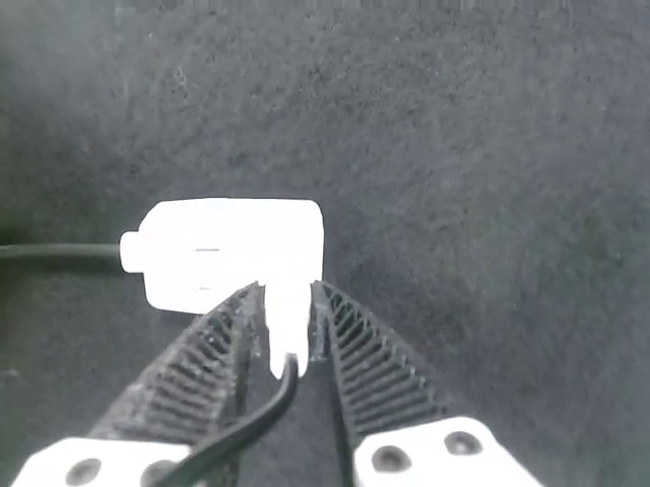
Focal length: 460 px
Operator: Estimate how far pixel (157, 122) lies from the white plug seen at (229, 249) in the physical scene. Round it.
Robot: around 5 cm
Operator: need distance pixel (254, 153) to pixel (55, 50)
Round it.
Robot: around 6 cm
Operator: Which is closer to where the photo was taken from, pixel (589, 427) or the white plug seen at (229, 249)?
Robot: the white plug seen at (229, 249)
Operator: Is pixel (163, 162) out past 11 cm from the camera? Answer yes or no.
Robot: yes
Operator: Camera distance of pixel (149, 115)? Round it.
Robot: around 14 cm
